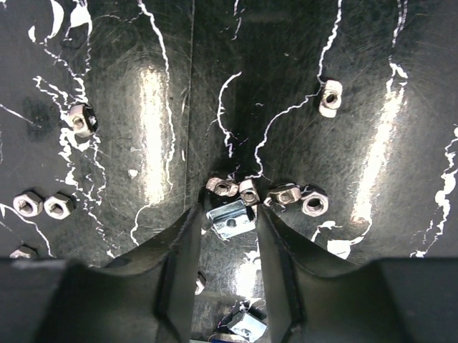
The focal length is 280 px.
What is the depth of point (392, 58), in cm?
11.6
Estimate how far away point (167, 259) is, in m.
0.079
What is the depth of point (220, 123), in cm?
13.3
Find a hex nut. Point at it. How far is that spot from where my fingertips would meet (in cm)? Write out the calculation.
Where the fingertips would meet: at (228, 211), depth: about 14.9 cm
Hex nut: at (27, 203), depth: about 16.0 cm
Ahead = object depth - fingertip depth = 16.0 - 14.9 = 1.1 cm
Right of the fingertips: about -11.6 cm
Down from the fingertips: about -0.3 cm
Total distance = sqrt(ahead^2 + right^2 + down^2) = sqrt(1.1^2 + (-11.6)^2 + (-0.3)^2) = 11.7 cm
